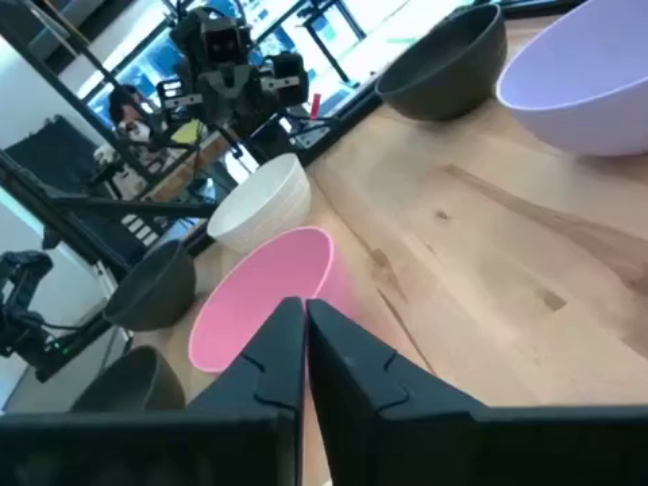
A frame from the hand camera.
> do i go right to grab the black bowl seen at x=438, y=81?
Yes.
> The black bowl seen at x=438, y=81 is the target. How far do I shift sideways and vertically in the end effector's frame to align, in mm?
162 right and 52 up
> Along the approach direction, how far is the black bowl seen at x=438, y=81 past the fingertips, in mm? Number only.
396
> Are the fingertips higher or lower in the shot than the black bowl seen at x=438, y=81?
Lower.
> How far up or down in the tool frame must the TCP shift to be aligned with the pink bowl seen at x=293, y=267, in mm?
105 down
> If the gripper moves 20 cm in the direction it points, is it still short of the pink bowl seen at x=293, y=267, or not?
Yes.
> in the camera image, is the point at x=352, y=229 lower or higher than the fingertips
Higher.
